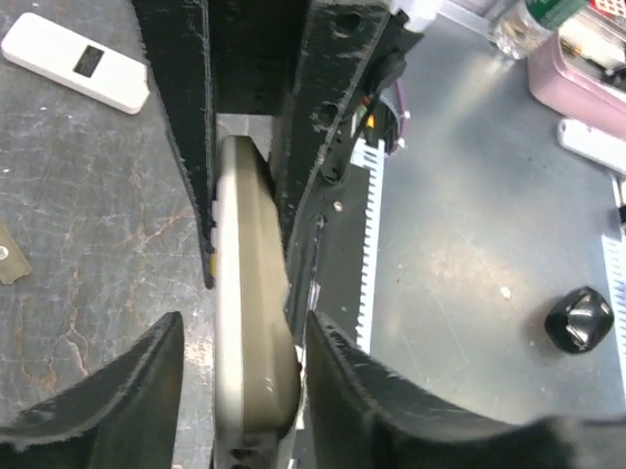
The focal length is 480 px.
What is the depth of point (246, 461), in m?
0.116
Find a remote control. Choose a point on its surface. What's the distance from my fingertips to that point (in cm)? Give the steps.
Where the fingertips would meet: at (242, 320), depth ≈ 14.9 cm
Remote control: at (52, 51), depth ≈ 44.0 cm
Forward = object depth - fingertip depth = 44.0 - 14.9 = 29.1 cm
Right of the fingertips ≈ -17.9 cm
Down from the fingertips ≈ -21.0 cm
Distance = √(forward² + right² + down²) = √(29.1² + (-17.9)² + (-21.0)²) = 40.1 cm
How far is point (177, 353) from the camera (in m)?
0.135
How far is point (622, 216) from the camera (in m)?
0.652
